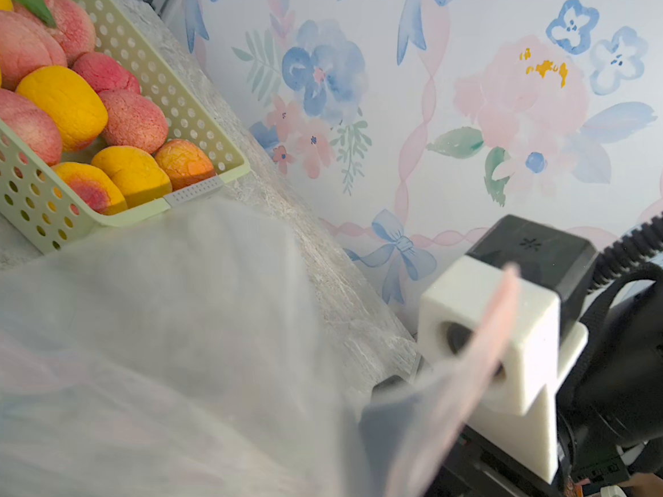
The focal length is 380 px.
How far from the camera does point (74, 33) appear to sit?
44.0 cm

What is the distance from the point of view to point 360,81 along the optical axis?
25.21 inches

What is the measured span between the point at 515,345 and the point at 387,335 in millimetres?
560

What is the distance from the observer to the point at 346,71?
25.40 inches

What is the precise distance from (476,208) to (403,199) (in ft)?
0.413

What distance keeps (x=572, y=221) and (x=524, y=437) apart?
0.561m

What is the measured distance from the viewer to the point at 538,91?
0.540 meters

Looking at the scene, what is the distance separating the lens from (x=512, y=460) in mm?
132

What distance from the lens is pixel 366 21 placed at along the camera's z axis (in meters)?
0.611

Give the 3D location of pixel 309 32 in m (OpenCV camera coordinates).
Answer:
(-0.029, -0.323, 0.651)

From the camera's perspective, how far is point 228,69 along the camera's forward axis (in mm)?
723

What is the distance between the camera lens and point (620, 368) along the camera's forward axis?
0.153m

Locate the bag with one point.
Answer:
[136, 373]

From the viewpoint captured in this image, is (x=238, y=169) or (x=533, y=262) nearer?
(x=533, y=262)

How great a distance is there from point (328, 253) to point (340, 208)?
4.34 inches

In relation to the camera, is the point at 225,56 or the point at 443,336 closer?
the point at 443,336

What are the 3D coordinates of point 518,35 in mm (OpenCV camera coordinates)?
(267, -282, 533)

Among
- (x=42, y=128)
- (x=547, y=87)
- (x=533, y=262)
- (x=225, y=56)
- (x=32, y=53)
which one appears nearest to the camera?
(x=533, y=262)
